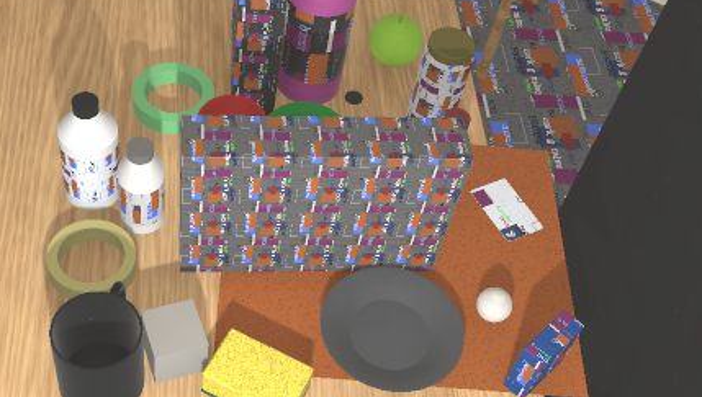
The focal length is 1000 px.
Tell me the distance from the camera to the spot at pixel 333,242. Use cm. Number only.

112.3

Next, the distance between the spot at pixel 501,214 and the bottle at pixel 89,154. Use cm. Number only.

51.1

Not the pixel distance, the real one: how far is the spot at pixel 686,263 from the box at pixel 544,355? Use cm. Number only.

54.0

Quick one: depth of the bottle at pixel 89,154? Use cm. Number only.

109.5

